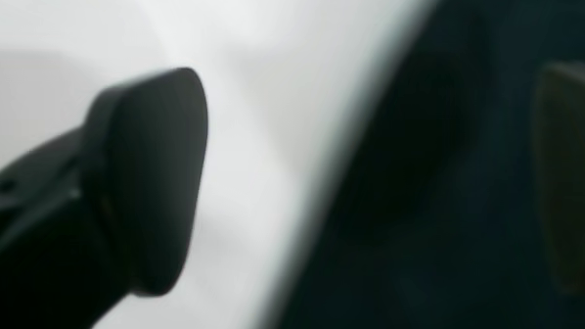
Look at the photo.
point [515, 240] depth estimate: 145 millimeters
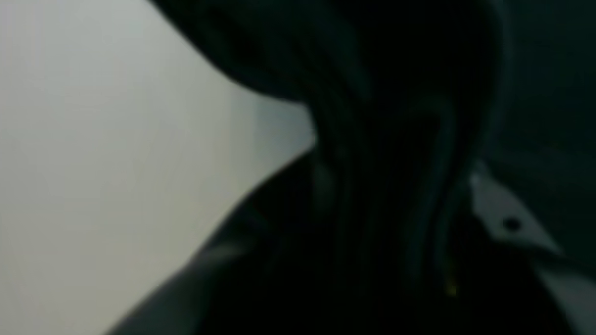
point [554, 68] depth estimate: 123 millimeters
